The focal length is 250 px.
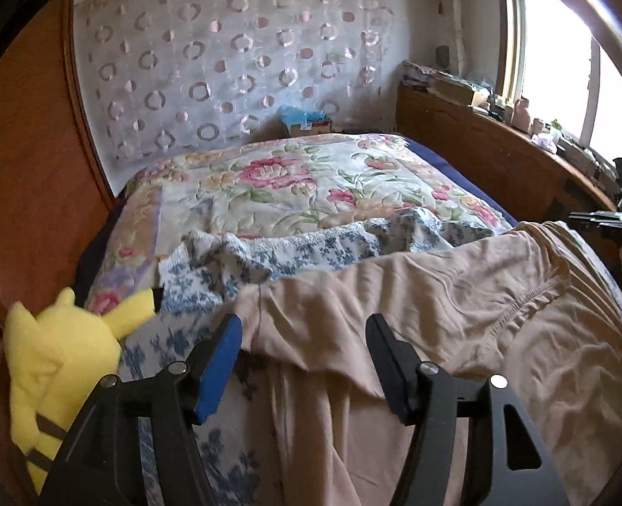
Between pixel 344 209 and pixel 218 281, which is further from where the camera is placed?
pixel 344 209

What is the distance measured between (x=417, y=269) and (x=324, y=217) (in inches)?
19.55

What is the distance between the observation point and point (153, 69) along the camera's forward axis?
1.072 metres

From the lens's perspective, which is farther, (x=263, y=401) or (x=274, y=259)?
(x=274, y=259)

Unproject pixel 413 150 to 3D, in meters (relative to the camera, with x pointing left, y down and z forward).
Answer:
(-0.513, -0.509, 1.121)

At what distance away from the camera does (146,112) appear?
125.3 centimetres

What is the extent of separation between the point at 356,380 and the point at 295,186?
2.459 feet

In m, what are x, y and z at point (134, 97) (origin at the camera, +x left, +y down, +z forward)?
(1.165, -1.052, 1.144)

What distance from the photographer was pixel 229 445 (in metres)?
0.108

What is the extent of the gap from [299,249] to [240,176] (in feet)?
1.556

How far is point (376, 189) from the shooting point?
80.9 centimetres

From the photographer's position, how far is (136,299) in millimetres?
353

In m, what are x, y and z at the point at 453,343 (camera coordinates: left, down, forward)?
(-0.103, 0.064, 0.153)

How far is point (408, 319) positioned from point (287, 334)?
0.285 ft

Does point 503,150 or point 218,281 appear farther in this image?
point 503,150

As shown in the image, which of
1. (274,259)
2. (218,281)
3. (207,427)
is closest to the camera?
(207,427)

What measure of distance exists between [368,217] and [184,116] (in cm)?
149.3

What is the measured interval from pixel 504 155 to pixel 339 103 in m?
1.219

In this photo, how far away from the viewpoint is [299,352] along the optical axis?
142mm

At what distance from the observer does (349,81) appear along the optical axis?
5.115 ft

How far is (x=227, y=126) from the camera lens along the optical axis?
1.548m

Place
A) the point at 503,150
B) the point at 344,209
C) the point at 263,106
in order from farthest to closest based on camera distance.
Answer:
the point at 263,106 → the point at 503,150 → the point at 344,209

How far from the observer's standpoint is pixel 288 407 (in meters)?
0.125
